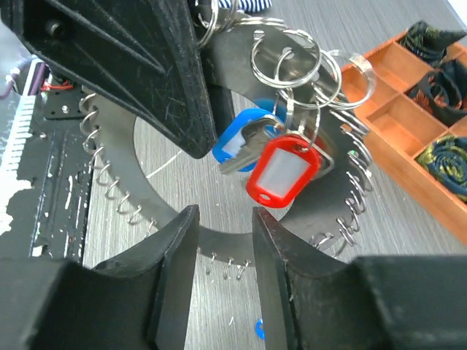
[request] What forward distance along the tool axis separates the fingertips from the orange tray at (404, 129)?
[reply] About 268 mm.
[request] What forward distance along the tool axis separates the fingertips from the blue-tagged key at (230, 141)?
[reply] About 6 mm.
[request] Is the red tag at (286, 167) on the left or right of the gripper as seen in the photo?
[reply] The red tag at (286, 167)? right.
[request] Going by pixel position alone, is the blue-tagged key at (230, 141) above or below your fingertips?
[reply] The blue-tagged key at (230, 141) appears above the fingertips in the image.
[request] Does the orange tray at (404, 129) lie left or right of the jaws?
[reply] Confirmed: right.
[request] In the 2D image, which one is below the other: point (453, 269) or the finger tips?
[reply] In the 2D image, point (453, 269) is below the finger tips.
